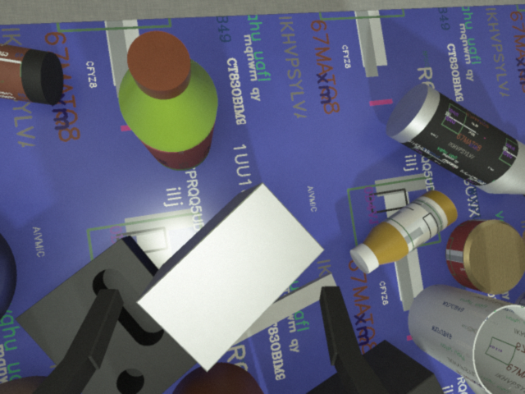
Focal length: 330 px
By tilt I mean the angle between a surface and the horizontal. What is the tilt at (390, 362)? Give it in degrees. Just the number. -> 90
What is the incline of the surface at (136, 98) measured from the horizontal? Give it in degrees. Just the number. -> 63
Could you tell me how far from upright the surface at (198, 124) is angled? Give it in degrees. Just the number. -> 27
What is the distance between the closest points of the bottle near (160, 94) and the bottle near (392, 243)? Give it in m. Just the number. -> 0.18
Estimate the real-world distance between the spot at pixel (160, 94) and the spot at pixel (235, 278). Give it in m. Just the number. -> 0.12
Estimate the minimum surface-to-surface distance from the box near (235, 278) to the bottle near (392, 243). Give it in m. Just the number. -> 0.08
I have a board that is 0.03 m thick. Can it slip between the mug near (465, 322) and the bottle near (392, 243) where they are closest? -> Yes.
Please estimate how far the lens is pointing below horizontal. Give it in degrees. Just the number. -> 79
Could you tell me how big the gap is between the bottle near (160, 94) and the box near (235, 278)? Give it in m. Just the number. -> 0.05
